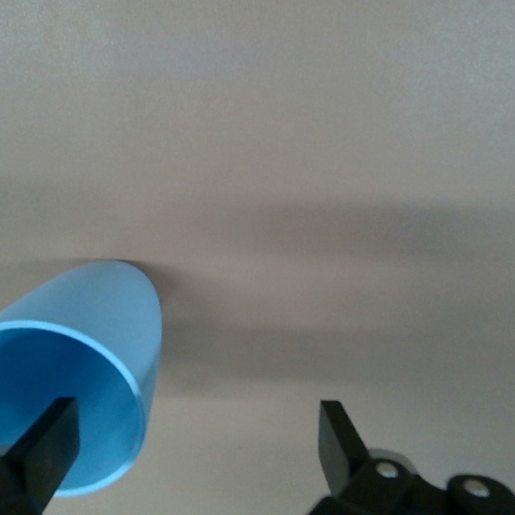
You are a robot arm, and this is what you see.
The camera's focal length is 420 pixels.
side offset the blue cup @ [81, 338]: left: 1.7 in
